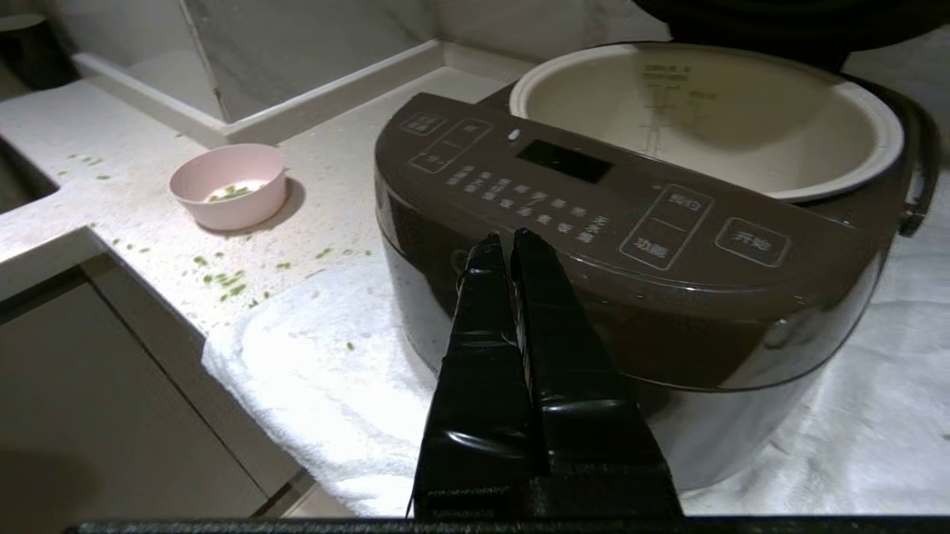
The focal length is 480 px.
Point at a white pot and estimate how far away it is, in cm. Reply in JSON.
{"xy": [712, 112], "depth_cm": 40.5}
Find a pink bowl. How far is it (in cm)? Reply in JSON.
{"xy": [229, 185], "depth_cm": 56.0}
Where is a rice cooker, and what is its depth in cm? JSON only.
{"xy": [593, 296], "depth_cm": 16.8}
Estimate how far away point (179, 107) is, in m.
0.639
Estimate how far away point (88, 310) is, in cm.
57.5
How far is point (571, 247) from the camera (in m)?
0.178
